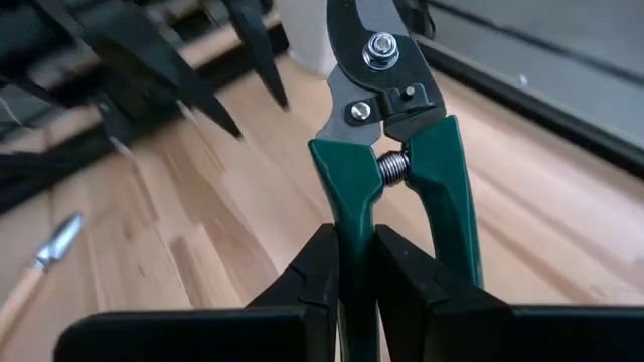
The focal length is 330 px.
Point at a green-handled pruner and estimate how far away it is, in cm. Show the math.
Position in the image: (383, 86)
Edges: (324, 184), (464, 162)
Span in the image = sqrt((464 - 324)^2 + (184 - 162)^2) = 142 px
Physical span ≈ 4.4 cm
Distance = focal length * physical span / span in the image = 330 * 4.4 / 142 = 10.2 cm
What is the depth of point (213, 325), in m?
0.034
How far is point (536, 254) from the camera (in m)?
0.280
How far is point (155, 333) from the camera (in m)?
0.034
